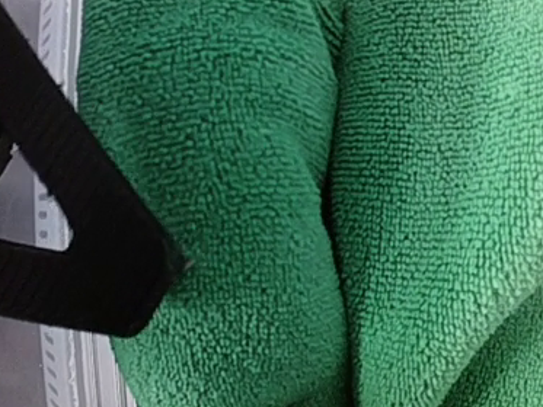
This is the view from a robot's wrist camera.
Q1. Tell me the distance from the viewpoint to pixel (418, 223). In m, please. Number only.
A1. 0.081

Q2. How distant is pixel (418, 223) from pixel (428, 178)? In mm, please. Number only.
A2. 8

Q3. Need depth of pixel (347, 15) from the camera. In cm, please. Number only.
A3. 8.9

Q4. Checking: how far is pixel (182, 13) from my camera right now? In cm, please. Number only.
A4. 7.2

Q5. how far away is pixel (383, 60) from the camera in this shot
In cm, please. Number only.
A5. 8.4

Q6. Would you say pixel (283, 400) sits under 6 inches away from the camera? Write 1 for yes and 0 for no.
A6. 1

